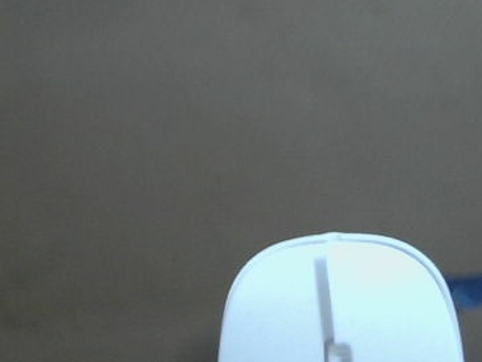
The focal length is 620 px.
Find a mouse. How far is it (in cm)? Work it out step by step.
Pixel: (342, 337)
Opposite edges: (221, 330), (458, 330)
Size in the image = 458 − 221 = 237 px
Actual size ≈ 5.8 cm
Depth = focal length × actual size ÷ size in the image = 620 × 5.8 ÷ 237 = 15.2 cm
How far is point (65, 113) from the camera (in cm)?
19.7
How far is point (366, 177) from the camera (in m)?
0.198
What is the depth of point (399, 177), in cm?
19.8
